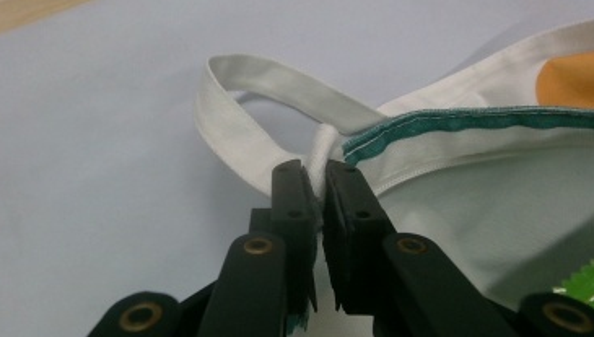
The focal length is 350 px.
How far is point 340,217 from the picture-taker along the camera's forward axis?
83mm

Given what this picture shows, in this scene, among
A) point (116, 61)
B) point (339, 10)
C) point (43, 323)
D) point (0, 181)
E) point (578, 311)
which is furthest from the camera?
point (339, 10)

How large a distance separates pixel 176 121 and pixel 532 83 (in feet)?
0.705

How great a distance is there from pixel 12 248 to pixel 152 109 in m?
0.106

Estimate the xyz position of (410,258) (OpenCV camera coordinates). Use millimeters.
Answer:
(21, 17, 68)

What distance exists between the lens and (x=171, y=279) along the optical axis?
0.594 feet

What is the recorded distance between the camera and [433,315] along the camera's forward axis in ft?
0.175

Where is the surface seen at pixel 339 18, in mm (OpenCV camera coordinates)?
(29, -103, 244)

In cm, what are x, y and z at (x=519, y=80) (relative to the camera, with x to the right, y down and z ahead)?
(13.4, -5.3, 21.9)

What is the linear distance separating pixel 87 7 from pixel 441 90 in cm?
24.3

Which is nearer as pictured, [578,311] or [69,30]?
[578,311]

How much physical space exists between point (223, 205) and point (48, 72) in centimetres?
14.5

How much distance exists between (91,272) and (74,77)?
123 millimetres

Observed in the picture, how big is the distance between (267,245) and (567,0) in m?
0.307

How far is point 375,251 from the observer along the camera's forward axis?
77mm

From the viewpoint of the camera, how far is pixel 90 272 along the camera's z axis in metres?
0.179

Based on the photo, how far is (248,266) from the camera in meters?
0.065

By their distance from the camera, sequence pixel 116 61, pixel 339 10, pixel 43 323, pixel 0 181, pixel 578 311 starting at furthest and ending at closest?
pixel 339 10 > pixel 116 61 > pixel 0 181 > pixel 43 323 > pixel 578 311

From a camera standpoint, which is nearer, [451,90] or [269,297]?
[269,297]

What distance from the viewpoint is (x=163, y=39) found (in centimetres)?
22.9

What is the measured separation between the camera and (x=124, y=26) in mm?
231

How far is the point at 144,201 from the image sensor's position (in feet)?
0.635

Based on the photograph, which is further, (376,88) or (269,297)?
(376,88)
